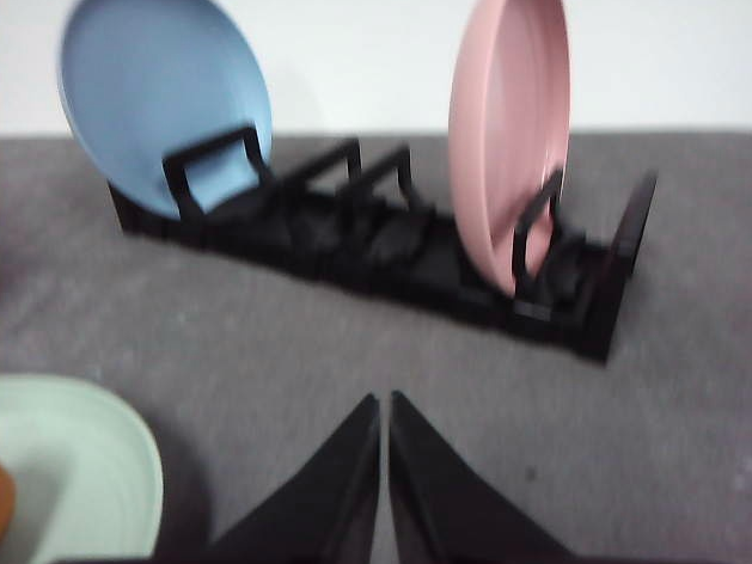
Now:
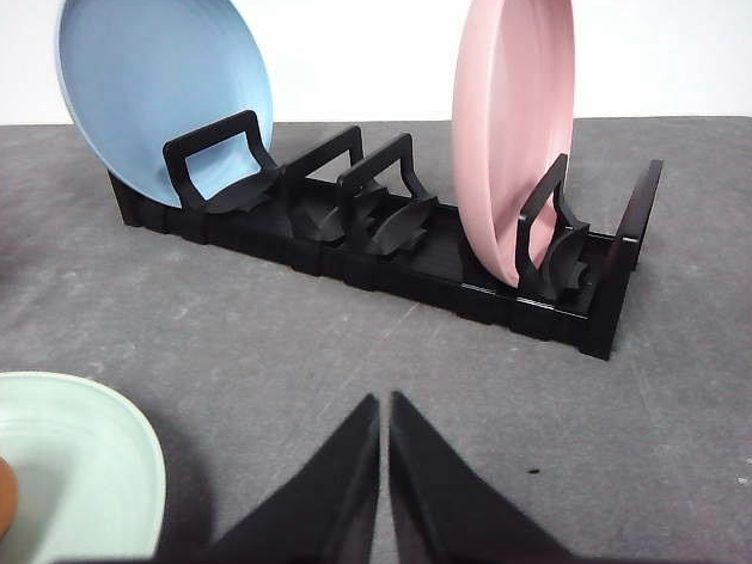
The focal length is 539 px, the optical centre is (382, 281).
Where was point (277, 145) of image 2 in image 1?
[277, 158]
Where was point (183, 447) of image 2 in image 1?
[181, 450]
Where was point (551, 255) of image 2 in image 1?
[548, 264]
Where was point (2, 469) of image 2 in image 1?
[2, 470]
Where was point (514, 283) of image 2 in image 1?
[511, 292]
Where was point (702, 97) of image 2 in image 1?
[695, 111]
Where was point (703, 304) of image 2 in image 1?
[698, 311]
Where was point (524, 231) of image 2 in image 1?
[520, 240]
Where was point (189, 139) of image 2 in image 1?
[188, 148]
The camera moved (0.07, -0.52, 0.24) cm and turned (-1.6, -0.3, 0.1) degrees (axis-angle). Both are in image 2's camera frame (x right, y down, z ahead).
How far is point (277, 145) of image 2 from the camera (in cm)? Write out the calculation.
Match in image 1: (277, 158)
Lens distortion: small
Without the rotation = (277, 158) rotated by (1.6, 0.3, -0.1) degrees = (279, 142)
Shift in y = 142 - 145 = -3 px, too small to triangulate
Estimated depth ≈ 63.3 cm
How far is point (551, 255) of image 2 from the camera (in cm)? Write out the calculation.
Match in image 1: (548, 264)
Lens distortion: small
Without the rotation = (548, 264) rotated by (1.6, 0.3, -0.1) degrees = (551, 249)
Shift in y = 249 - 255 = -6 px, too small to triangulate
Estimated depth ≈ 36.2 cm
